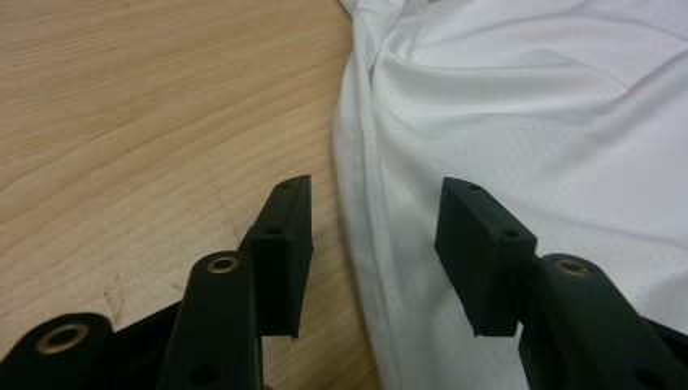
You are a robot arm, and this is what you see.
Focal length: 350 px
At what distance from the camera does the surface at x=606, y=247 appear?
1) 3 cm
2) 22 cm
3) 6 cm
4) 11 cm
4
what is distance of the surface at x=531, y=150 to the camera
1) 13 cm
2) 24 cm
1
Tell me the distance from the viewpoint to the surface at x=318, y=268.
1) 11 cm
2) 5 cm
1
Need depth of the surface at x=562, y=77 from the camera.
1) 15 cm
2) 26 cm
1
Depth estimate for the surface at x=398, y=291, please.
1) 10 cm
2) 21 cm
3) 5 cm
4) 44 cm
1
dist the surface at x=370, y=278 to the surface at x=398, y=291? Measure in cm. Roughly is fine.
1 cm
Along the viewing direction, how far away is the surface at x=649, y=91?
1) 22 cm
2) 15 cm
2
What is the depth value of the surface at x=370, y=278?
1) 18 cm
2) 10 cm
2
